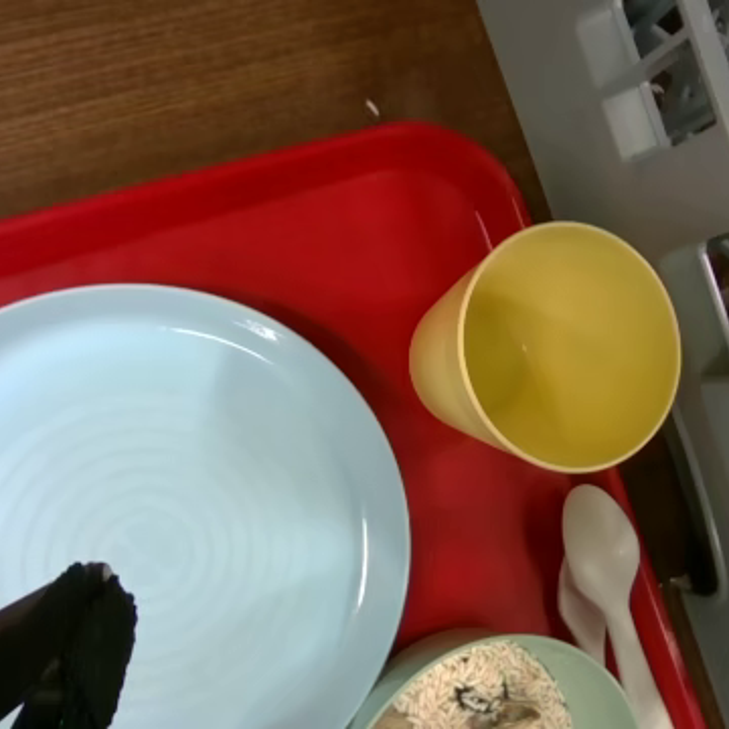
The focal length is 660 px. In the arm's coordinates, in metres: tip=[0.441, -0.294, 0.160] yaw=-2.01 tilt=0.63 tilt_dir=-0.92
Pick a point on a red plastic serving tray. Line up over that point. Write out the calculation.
Red plastic serving tray: at (327, 231)
Where the gripper would land: (301, 491)
Gap right in the picture ≈ 0.007 m
Gap up in the picture ≈ 0.101 m
Picture right, in the arm's axes = (cos(yaw), sin(yaw)) = (cos(-2.01), sin(-2.01)) = (-0.425, -0.905)
Picture up, in the arm's axes = (-sin(yaw), cos(yaw)) = (0.905, -0.425)
Move = gap right * picture right + gap up * picture up = 0.007 * (-0.425, -0.905) + 0.101 * (0.905, -0.425) = (0.088, -0.049) m
Goal = tip + move = (0.441, -0.294) + (0.088, -0.049) = (0.529, -0.343) m
Distance to move = sqrt(0.088^2 + (-0.049)^2) = 0.101 m
Lined up before the move (within 0.02 m)? 0.101 >= 0.02, so no
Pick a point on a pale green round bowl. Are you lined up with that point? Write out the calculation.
Pale green round bowl: at (588, 685)
Where the gripper would land: (301, 491)
Gap right in the picture ≈ 0.110 m
Gap up in the picture ≈ -0.075 m
Picture right, in the arm's axes = (cos(yaw), sin(yaw)) = (cos(-2.01), sin(-2.01)) = (-0.425, -0.905)
Picture up, in the arm's axes = (-sin(yaw), cos(yaw)) = (0.905, -0.425)
Move = gap right * picture right + gap up * picture up = 0.110 * (-0.425, -0.905) + (-0.075) * (0.905, -0.425) = (-0.115, -0.068) m
Goal = tip + move = (0.441, -0.294) + (-0.115, -0.068) = (0.326, -0.362) m
Distance to move = sqrt((-0.115)^2 + (-0.068)^2) = 0.134 m
Lined up (within 0.02 m)? 0.134 >= 0.02, so no
